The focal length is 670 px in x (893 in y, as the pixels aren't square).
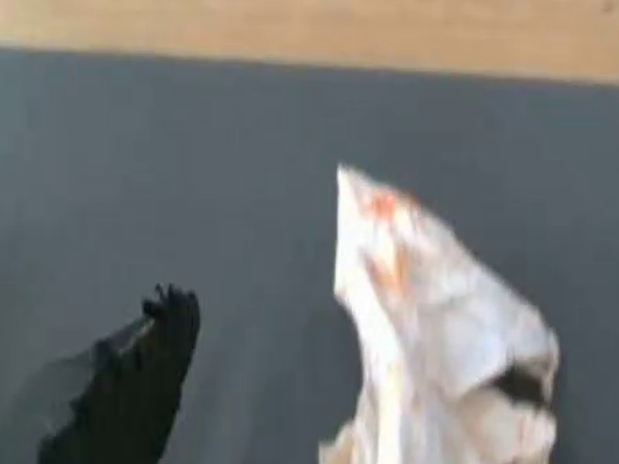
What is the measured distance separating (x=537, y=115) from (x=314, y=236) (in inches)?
2.73

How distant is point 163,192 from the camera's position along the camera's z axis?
18.4 centimetres

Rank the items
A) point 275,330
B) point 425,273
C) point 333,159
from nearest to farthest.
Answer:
1. point 425,273
2. point 275,330
3. point 333,159

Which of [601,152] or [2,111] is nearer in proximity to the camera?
[601,152]

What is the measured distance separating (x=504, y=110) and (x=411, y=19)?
5.7cm

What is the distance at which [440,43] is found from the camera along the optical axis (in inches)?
8.61

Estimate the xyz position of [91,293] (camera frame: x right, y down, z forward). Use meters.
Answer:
(-0.049, 0.011, 0.163)

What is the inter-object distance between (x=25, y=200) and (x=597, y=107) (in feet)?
0.51

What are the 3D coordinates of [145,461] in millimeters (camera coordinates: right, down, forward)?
(-24, 26, 105)

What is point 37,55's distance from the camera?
0.798 feet

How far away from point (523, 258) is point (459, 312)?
42 mm

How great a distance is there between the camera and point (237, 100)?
207 millimetres

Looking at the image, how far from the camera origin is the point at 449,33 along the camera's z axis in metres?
0.22

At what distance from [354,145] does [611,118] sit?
0.07 metres

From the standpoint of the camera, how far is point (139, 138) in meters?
0.20

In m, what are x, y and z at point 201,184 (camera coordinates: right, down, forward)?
(-0.027, -0.009, 0.183)

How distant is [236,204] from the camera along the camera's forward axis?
0.577 ft

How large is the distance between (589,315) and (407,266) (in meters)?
0.04

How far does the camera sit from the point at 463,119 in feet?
0.61

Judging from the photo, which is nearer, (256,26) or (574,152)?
(574,152)

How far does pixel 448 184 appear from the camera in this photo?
168mm

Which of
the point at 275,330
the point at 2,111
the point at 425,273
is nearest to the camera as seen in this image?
the point at 425,273

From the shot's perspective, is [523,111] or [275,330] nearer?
[275,330]
